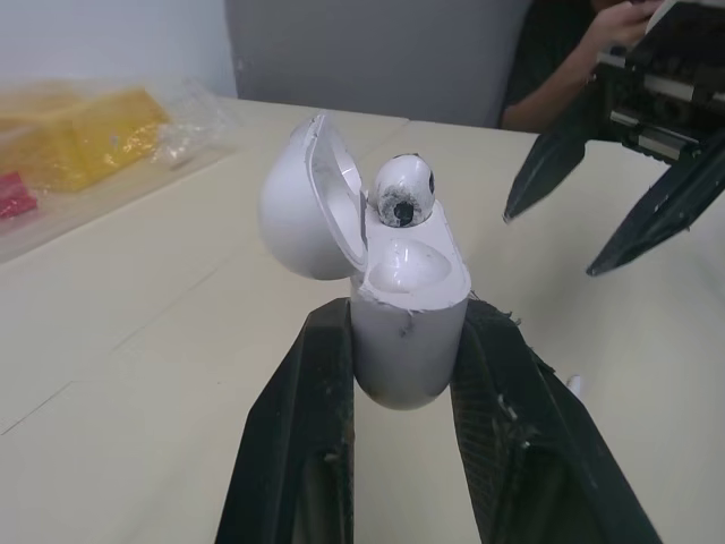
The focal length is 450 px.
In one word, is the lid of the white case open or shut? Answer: Open
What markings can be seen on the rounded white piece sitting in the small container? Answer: It has dark, blackish spots on its white surface.
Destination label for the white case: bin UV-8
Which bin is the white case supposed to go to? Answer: Bin UV-8
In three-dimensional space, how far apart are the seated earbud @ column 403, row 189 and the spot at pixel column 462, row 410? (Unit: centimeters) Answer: It's about 4.1 centimetres.
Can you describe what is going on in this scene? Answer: Dark gripper fingers hold a small white earbud case above a pale tabletop, while another pair of dark fingers reaches in from the right. A clear plastic bag with something yellow lies on the left, and part of a person is visible in the background.
